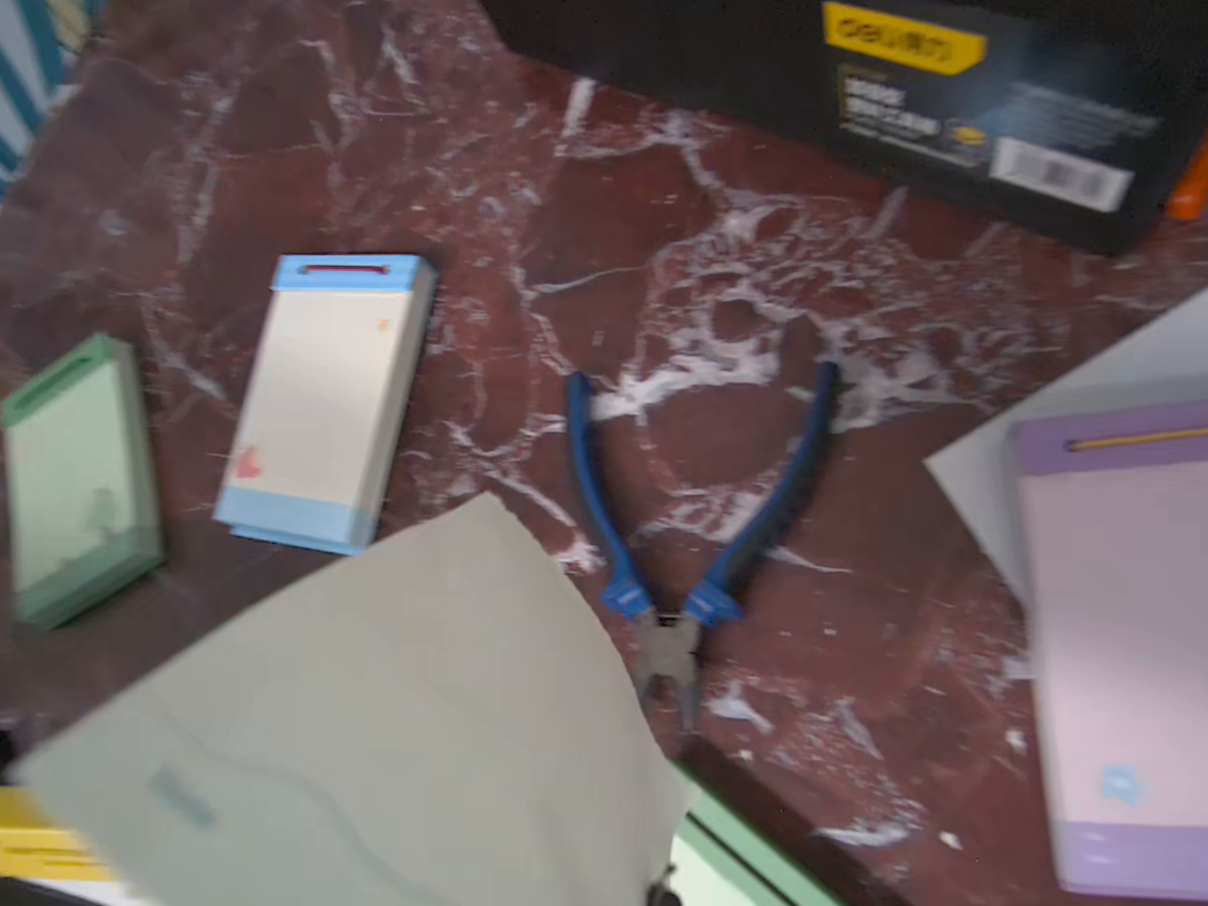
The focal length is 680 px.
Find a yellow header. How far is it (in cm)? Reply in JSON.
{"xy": [937, 49], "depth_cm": 22.0}
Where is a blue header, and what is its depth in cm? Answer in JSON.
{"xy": [349, 275], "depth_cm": 36.3}
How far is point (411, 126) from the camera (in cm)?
39.7
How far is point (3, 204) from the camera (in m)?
0.517
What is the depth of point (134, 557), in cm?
37.6
